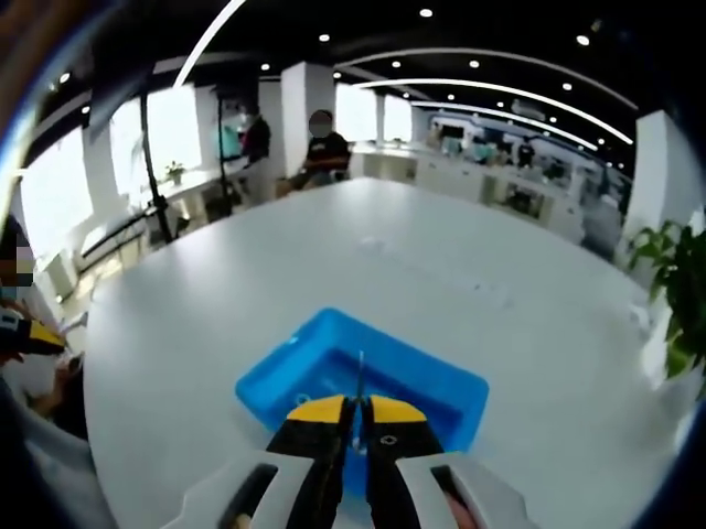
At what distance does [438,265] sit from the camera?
0.40 metres

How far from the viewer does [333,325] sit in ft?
0.75

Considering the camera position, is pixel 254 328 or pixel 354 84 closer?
pixel 254 328

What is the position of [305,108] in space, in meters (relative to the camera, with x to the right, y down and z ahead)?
(-0.775, -2.649, 2.785)

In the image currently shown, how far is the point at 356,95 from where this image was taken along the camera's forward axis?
380.8cm

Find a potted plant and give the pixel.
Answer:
(675, 281)

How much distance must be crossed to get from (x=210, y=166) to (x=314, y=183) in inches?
103.20

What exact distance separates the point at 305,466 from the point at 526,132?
5.86 metres

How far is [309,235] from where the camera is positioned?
0.50m

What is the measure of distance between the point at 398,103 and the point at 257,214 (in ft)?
19.17

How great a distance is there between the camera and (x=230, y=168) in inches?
71.44

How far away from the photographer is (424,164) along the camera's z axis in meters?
2.26

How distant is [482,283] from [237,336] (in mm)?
382

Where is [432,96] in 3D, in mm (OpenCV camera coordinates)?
(1819, -4403, 4016)

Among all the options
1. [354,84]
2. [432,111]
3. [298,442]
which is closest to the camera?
[298,442]

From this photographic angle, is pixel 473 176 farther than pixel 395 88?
No

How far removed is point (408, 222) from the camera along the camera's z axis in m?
0.57

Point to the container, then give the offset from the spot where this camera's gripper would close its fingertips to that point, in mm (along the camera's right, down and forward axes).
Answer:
[321,369], offset (-39, 28, 102)

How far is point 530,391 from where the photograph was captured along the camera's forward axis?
0.624 feet
